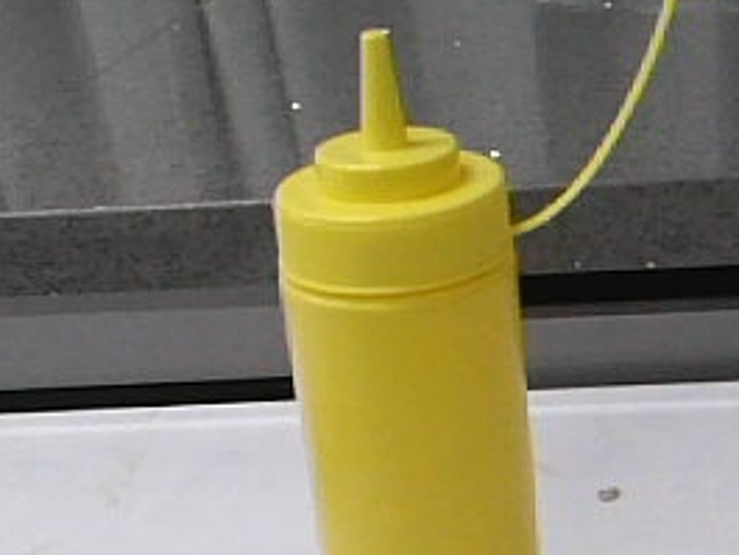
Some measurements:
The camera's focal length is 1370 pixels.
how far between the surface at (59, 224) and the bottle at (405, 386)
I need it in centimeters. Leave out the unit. 29.4
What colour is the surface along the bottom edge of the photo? The surface along the bottom edge is white.
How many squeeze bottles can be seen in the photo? There is one squeeze bottle in the photo.
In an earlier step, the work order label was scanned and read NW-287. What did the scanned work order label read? NW-287
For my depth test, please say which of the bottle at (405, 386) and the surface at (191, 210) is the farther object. surface at (191, 210)
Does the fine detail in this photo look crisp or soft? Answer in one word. Soft
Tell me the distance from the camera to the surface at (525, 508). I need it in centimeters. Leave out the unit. 37.8
